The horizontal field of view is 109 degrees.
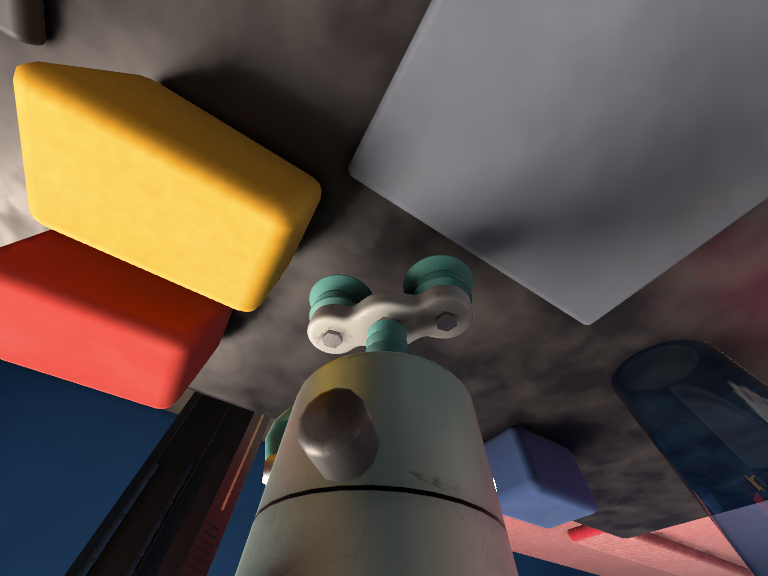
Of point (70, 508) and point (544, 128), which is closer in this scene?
point (544, 128)

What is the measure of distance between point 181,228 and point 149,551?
25.80 inches

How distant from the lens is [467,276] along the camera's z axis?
0.407 ft

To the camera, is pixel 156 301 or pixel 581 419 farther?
pixel 581 419

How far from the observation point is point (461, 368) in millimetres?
218

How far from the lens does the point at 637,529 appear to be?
0.388m

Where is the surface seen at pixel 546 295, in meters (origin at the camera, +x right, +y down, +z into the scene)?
(0.098, 0.005, 0.165)

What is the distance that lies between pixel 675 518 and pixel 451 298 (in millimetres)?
538

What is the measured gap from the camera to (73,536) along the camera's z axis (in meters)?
1.121

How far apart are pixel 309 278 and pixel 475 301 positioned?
0.361 ft

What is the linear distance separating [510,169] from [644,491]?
43.4 centimetres

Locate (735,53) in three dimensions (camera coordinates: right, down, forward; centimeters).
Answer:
(13.2, -8.8, 10.3)

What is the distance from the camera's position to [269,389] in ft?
0.791

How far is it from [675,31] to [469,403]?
0.502 feet

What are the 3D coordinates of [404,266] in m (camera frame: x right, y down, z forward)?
(0.013, -0.013, 0.169)

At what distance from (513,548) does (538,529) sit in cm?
23.1

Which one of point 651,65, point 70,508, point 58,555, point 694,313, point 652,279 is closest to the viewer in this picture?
point 651,65

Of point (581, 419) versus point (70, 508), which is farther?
point (70, 508)

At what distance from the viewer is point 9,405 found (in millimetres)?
1281

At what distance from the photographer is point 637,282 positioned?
15.8 cm

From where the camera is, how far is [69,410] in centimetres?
137.4

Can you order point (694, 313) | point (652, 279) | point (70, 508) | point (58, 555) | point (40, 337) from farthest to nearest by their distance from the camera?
point (70, 508), point (58, 555), point (694, 313), point (652, 279), point (40, 337)

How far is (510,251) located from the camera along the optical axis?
15.0 centimetres
